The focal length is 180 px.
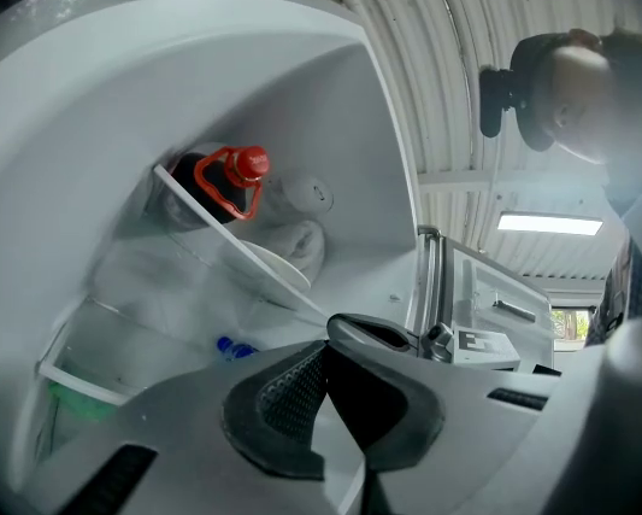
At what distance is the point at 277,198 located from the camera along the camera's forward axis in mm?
411

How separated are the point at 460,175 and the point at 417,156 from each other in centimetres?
45.2

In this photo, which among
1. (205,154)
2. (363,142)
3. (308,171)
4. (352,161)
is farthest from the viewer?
(308,171)

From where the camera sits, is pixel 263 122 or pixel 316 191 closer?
pixel 263 122

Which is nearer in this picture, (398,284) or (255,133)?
(255,133)

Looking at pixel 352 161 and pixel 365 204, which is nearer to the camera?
pixel 352 161

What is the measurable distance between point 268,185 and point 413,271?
387mm

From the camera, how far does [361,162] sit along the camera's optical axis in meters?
0.28

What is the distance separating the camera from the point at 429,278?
14.27 inches

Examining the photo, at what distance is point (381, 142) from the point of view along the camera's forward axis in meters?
0.24

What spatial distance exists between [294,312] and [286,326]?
4.0cm

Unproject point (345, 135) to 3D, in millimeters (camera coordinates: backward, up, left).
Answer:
(-247, 188, -36)

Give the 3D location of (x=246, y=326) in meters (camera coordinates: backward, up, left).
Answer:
(-0.505, -0.204, 0.221)

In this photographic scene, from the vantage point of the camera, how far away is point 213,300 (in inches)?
16.96

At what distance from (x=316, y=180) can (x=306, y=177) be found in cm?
2.0

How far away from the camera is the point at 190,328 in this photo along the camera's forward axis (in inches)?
14.88

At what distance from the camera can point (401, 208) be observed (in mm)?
330

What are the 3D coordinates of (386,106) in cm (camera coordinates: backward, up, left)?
(-19.4, 20.3, -8.6)

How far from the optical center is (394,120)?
0.692 ft

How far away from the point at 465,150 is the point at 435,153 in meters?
0.28

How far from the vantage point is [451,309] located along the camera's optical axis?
0.30 metres

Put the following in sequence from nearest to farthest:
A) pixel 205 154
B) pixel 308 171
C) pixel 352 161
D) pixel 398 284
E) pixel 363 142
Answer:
pixel 205 154, pixel 363 142, pixel 352 161, pixel 308 171, pixel 398 284

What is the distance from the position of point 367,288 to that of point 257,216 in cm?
34.4
